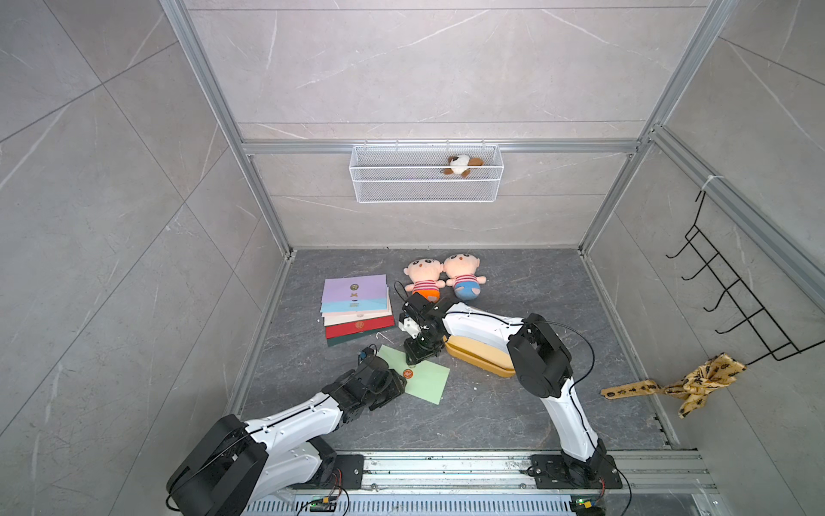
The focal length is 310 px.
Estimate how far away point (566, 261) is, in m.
1.191
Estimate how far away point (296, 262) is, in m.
1.197
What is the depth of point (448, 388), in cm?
88.5
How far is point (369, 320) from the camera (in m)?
1.001
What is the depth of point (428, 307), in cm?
78.5
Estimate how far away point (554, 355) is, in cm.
57.3
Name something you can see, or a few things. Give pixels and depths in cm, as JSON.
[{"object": "purple envelope", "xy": [359, 288], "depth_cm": 111.1}, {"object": "pink envelope", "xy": [357, 312], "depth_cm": 103.5}, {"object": "red envelope", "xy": [331, 331], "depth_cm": 99.5}, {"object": "dark green envelope", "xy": [337, 340], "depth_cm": 98.2}, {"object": "cream white envelope", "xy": [331, 318], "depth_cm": 102.0}, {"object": "metal mounting rail", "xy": [412, 477], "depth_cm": 75.0}]
